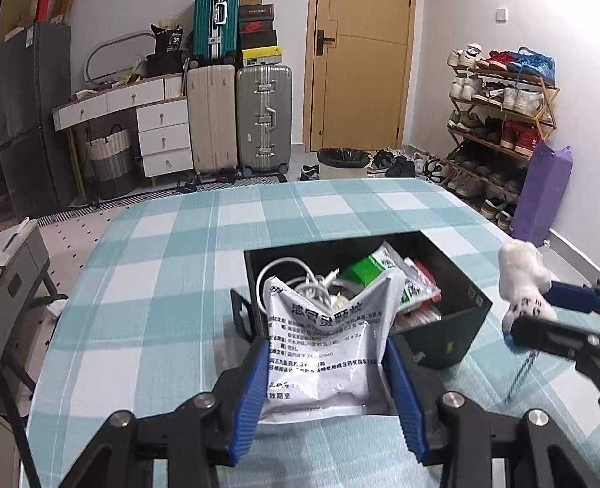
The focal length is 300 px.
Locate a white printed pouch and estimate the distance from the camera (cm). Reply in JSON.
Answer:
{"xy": [327, 332], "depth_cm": 12.0}

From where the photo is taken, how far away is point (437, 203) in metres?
0.531

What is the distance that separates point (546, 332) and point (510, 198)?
1564 mm

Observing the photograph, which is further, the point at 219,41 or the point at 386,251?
the point at 219,41

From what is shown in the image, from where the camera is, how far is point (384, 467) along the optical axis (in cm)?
15.3

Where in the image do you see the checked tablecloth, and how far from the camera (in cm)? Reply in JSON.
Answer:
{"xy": [177, 255], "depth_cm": 37.6}

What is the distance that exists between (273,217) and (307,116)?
2058 mm

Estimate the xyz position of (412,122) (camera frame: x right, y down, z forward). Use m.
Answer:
(0.993, -1.127, 2.414)

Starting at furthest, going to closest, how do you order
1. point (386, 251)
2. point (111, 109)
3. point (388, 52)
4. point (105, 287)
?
point (388, 52), point (111, 109), point (105, 287), point (386, 251)

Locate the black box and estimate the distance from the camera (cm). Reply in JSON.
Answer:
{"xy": [447, 327], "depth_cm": 18.4}

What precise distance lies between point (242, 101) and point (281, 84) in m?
0.254

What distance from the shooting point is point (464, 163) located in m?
1.546

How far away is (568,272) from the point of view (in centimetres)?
100.9

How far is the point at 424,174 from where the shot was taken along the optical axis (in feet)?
6.338

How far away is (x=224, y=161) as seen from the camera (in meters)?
1.844

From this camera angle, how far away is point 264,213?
18.80 inches

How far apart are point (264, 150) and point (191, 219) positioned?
4.874ft

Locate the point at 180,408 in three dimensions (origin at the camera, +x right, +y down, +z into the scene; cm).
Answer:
(-3.5, 4.6, 7.0)

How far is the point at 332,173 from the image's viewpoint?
51.04 inches

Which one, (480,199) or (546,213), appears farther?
(480,199)
